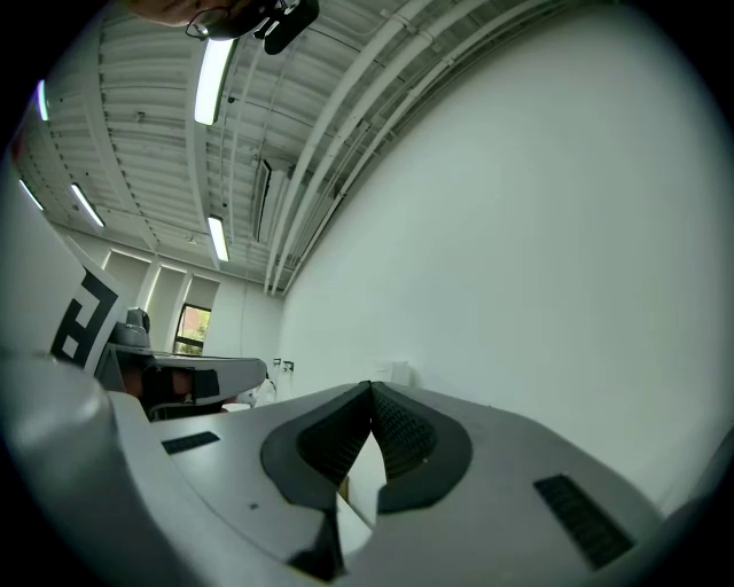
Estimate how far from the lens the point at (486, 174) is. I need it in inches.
18.3 inches.

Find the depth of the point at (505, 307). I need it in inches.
14.4 inches.

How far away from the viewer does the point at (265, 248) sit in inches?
119.9 inches.

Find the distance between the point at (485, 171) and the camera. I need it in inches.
18.5 inches.

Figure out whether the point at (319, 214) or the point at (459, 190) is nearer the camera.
The point at (459, 190).

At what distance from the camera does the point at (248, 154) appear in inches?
54.8 inches.

